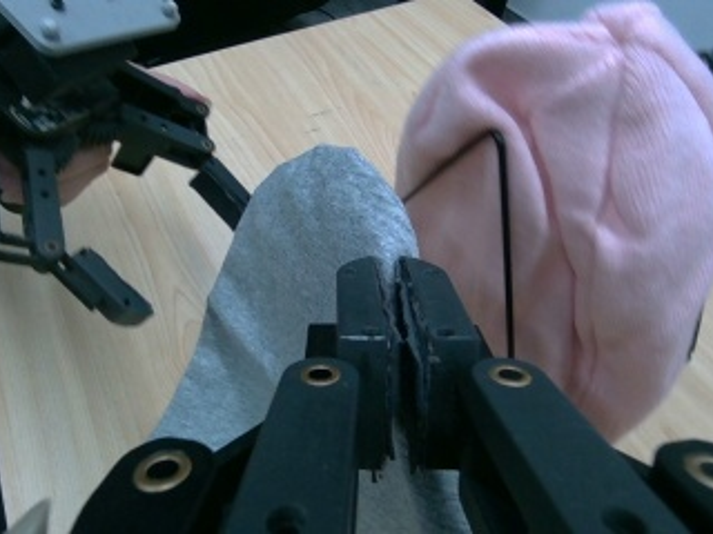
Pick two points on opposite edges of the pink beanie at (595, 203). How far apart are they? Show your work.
Physical span ~ 14.4 cm
Endpoints: (472, 41), (693, 332)
Span in the image = sqrt((693 - 472)**2 + (332 - 41)**2) = 365 px
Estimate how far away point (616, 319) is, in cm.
19.2
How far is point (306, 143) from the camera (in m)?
0.443
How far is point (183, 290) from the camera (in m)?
0.346
